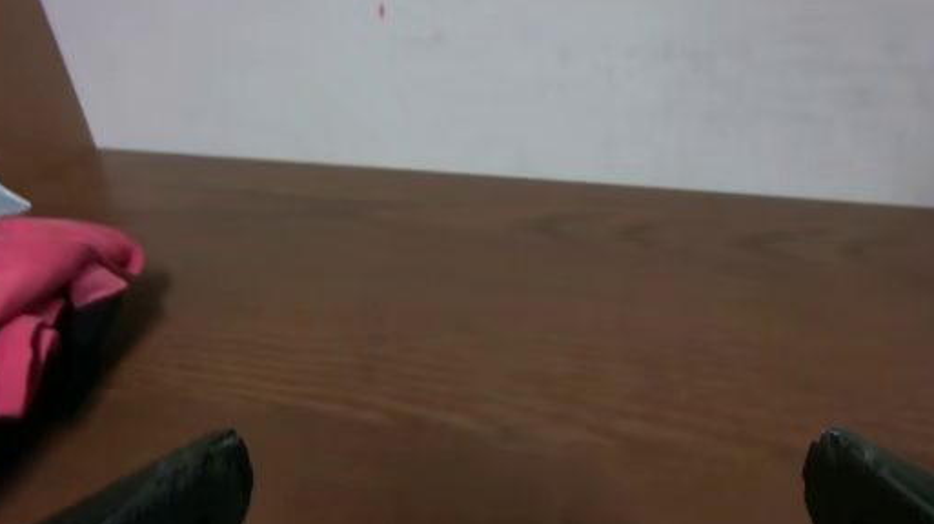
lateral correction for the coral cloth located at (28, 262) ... Left
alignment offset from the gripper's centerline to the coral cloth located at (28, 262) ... Left: 0.288 meters, then down: 0.081 meters
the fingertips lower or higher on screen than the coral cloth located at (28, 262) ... Lower
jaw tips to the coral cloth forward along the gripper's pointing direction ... 0.226 meters
